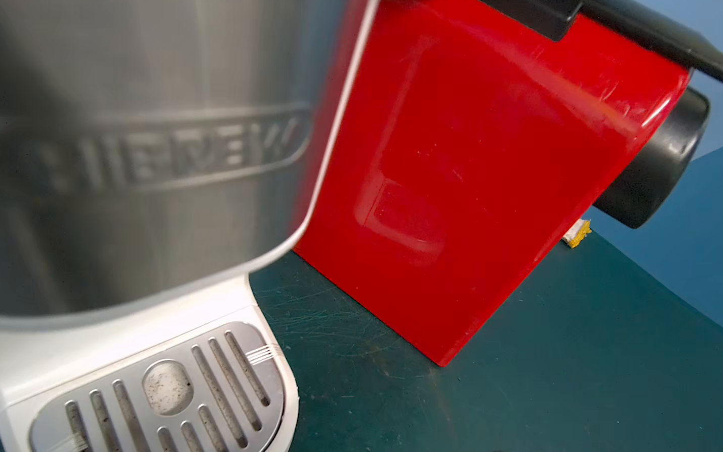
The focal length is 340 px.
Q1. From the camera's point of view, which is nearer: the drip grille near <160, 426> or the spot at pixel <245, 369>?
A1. drip grille near <160, 426>

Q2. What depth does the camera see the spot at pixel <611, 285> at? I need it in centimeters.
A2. 34.5

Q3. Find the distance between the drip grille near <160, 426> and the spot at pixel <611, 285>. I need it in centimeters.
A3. 40.2

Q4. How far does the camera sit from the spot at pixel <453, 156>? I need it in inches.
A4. 6.7

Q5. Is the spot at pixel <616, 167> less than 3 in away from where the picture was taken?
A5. no

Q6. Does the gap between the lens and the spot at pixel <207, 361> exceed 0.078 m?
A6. yes

